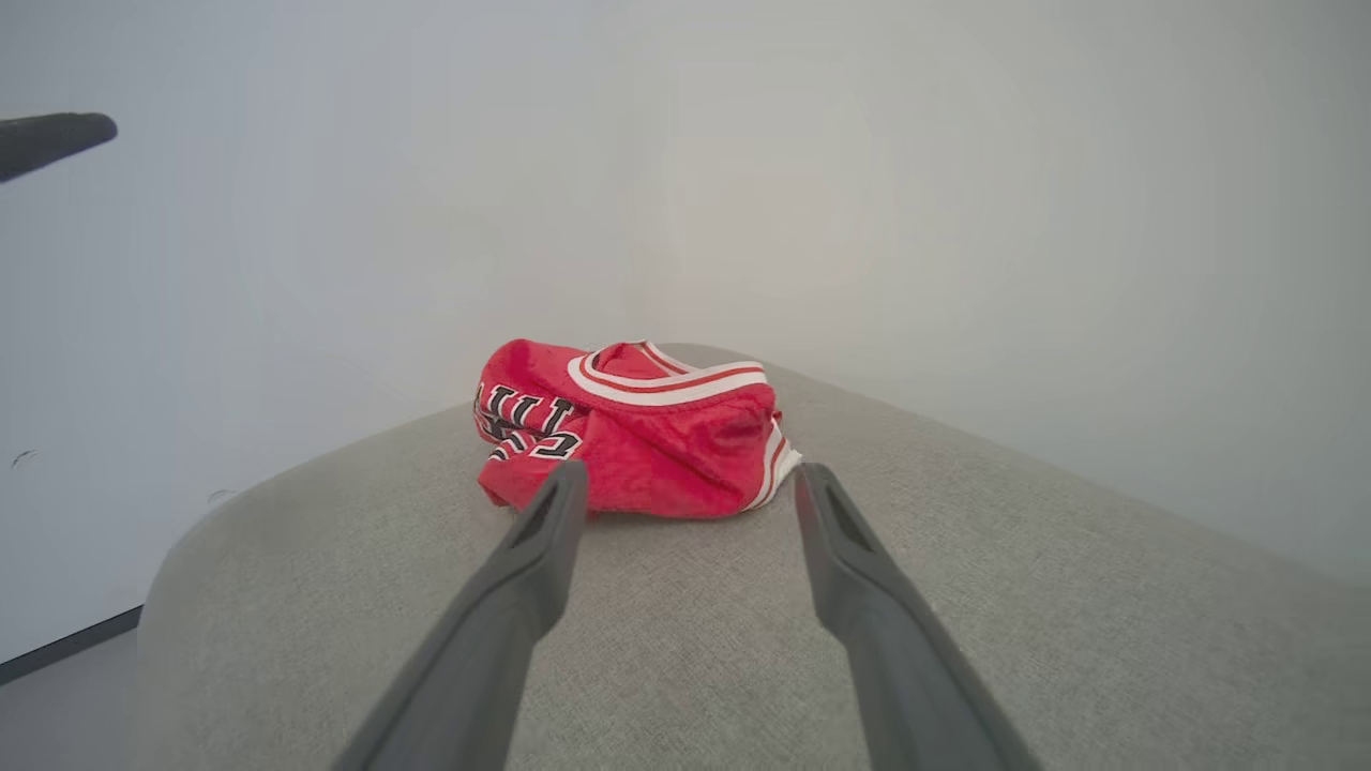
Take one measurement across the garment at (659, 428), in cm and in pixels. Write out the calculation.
Real span ≈ 19.0 cm
Edge pixels: (474, 417), (784, 437)
Span in pixels = √((784 − 474)² + (437 − 417)²) = 311 px
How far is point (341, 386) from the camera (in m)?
0.864
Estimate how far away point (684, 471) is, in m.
0.286
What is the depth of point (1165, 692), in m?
0.196
